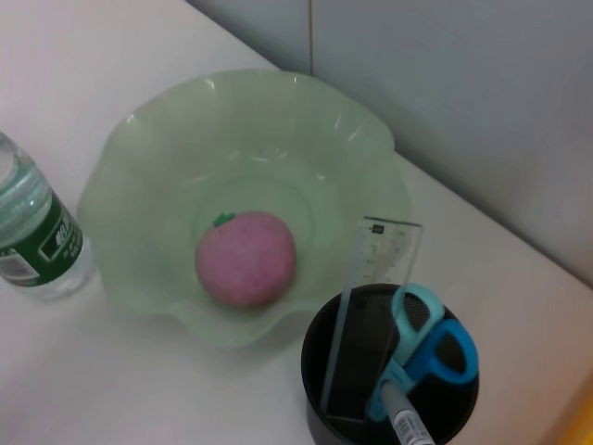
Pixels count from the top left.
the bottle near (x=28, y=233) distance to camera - 33 cm
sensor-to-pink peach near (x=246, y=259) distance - 35 cm
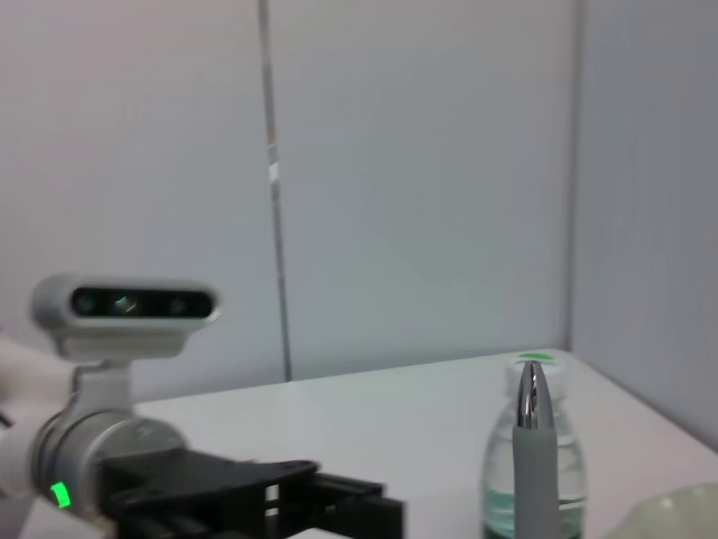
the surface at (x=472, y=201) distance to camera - 81 cm
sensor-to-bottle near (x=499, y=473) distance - 39 cm
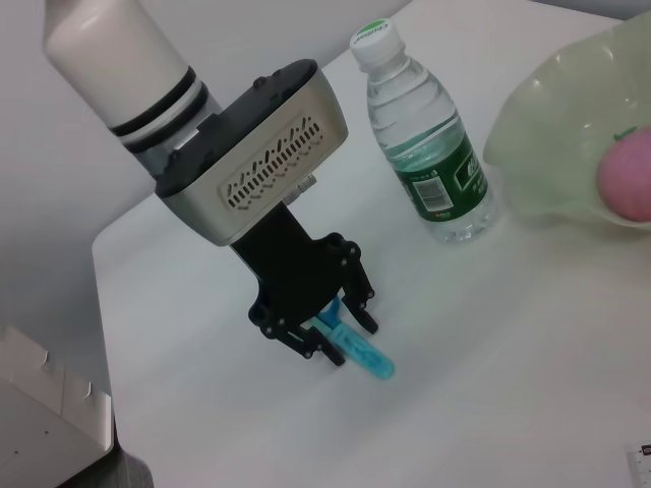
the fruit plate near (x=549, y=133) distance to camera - 48 cm
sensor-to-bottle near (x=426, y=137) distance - 42 cm
